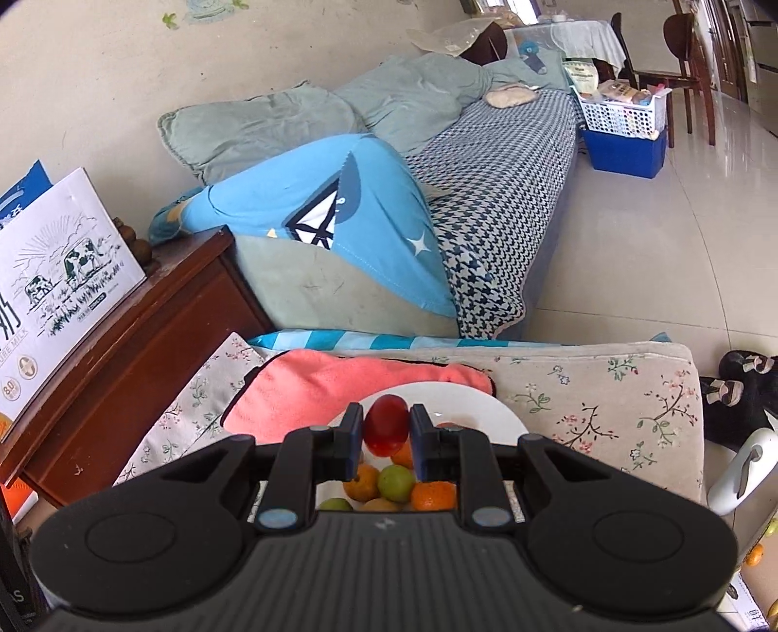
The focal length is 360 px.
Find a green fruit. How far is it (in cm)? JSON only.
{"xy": [396, 482], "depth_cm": 24.8}
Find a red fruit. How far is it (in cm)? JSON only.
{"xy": [386, 425], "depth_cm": 12.9}
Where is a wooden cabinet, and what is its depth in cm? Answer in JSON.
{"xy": [146, 340], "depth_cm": 41.1}
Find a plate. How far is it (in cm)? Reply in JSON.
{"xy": [491, 413], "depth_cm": 28.6}
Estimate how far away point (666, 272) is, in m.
0.766
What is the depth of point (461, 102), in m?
1.291
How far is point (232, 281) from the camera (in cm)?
52.8
